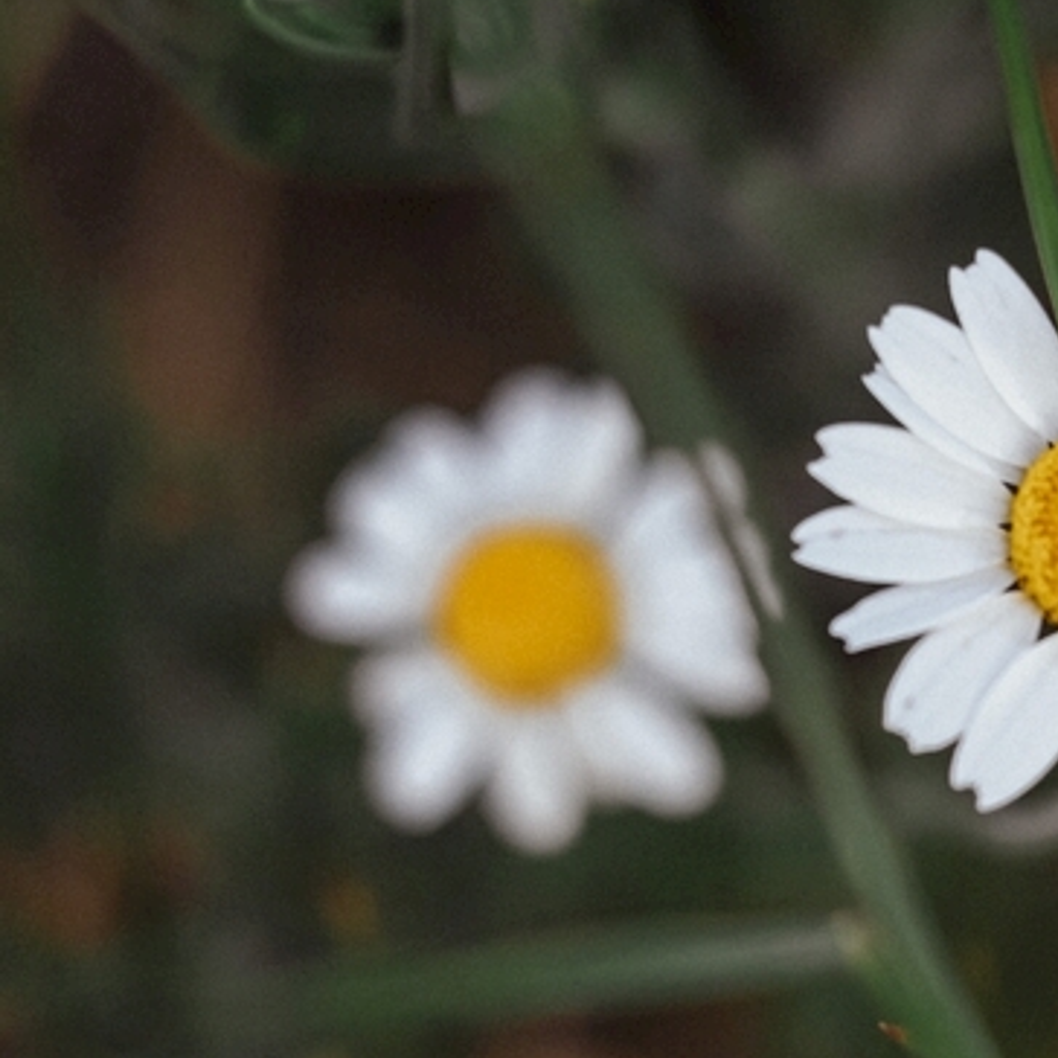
Q: Estimate the camera's range to the white petal located at [885, 550].
A: 20 centimeters.
Q: What's the overall length of the white petal located at [885, 550]?
A: 1 centimeter.
